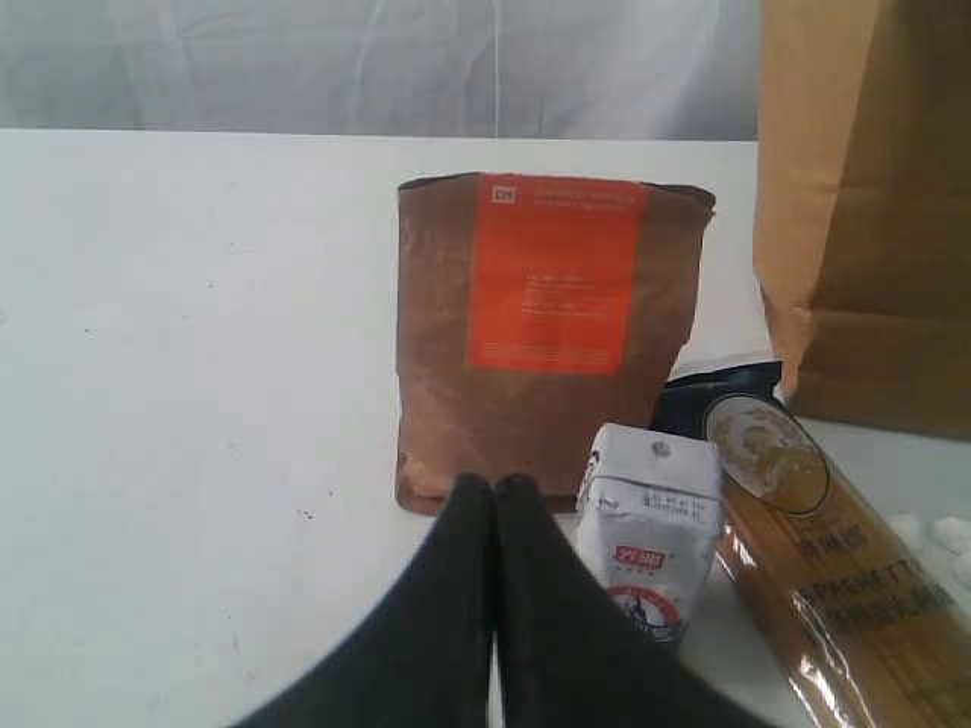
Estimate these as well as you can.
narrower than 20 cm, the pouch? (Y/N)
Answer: Y.
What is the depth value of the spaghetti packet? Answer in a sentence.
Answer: Its depth is about 32.6 cm.
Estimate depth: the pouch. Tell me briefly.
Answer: Close to 30.7 cm.
